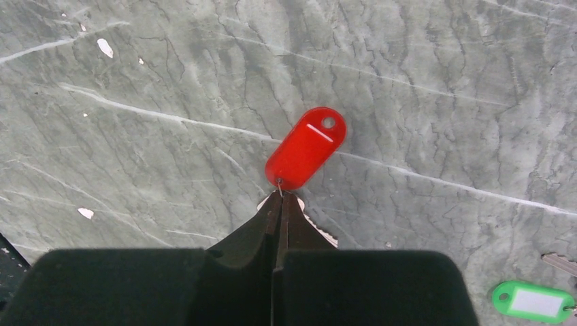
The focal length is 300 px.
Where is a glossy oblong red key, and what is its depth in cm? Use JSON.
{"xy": [305, 148], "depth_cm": 13.7}
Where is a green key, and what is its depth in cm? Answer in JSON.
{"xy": [534, 301], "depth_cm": 17.6}
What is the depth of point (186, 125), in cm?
14.1
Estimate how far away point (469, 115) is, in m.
0.126
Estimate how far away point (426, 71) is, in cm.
11.8
